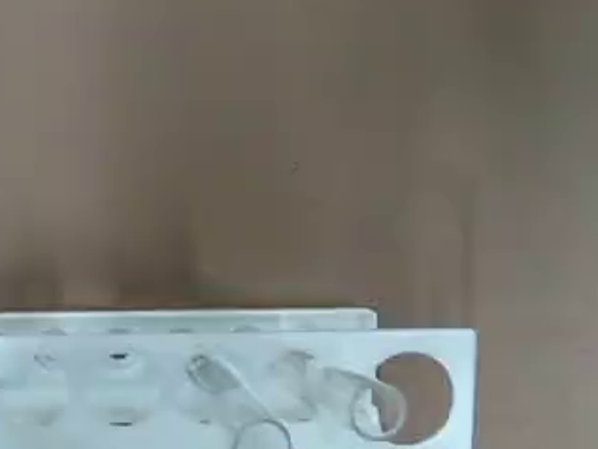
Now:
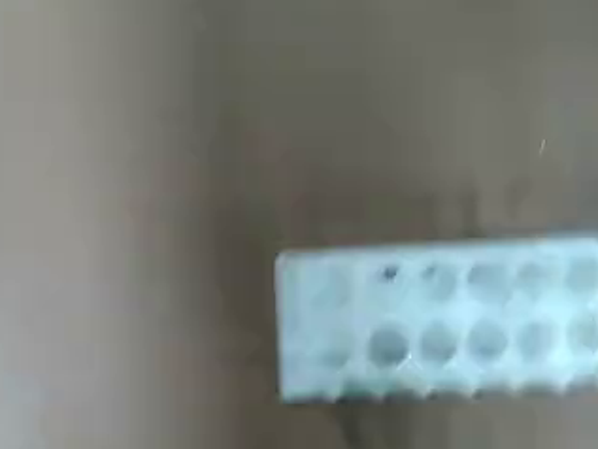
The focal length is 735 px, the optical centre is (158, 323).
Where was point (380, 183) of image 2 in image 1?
[39, 209]
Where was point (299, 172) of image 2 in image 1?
out of view
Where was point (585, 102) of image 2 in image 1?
[355, 105]
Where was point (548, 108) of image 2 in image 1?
[299, 109]
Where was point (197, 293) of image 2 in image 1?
out of view
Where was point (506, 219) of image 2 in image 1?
[236, 276]
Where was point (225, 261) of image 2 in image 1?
out of view
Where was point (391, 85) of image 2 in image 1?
[58, 56]
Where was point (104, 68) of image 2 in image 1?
out of view
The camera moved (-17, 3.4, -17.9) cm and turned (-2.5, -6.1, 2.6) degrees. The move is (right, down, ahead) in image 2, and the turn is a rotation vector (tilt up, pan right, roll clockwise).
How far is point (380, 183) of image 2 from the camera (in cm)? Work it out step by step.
In image 1: (39, 209)
Lens distortion: small
With the camera's turn undone = (39, 209) rotated by (2.5, 6.1, -2.6) degrees = (112, 181)
Shift in x = 112 - 380 = -268 px
Pixels from centre = 112 - 158 = -46 px
Depth = (focal length · move right - pixels from centre · move ahead) / shift = (735 · (-17) - (-46) · (-17.9)) / (-268) = (-12495 - 823.4) / (-268) = -13318.4 / (-268) = 49.7 cm
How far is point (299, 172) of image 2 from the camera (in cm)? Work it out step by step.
In image 1: out of view, so can't triangulate
Depth by eye ≈ 49.5 cm
